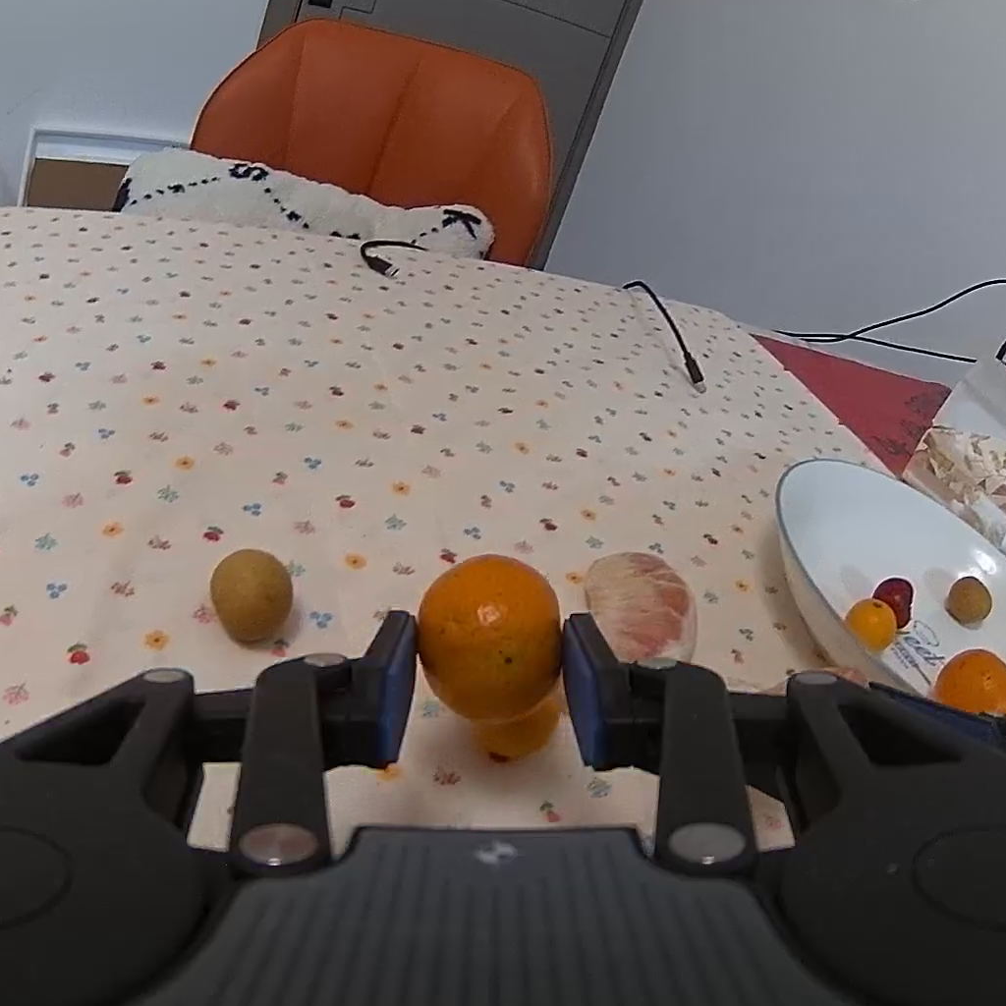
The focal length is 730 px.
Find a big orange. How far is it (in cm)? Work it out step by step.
Pixel: (488, 618)
Opposite edges: (489, 555), (489, 722)
Size in pixels = 722 − 555 = 167 px
Physical size ≈ 3.6 cm
Distance from the camera = focal length × physical size ÷ size in pixels = 730 × 3.6 ÷ 167 = 15.7 cm
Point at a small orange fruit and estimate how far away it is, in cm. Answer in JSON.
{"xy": [974, 681], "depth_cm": 25.2}
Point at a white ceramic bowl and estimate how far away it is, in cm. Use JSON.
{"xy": [854, 526], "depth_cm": 37.3}
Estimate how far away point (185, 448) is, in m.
0.28
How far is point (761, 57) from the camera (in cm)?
125.2
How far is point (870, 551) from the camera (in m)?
0.37
